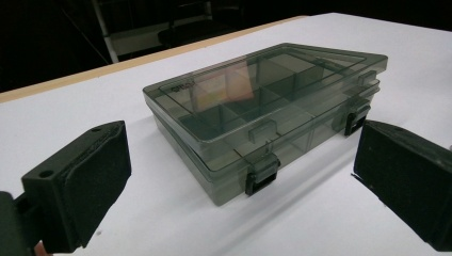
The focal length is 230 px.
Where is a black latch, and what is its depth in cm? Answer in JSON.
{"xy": [262, 173], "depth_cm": 16.3}
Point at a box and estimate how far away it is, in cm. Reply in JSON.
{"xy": [259, 107], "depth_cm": 23.6}
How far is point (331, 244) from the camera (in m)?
0.147
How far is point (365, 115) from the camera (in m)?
0.218
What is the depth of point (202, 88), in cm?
25.9
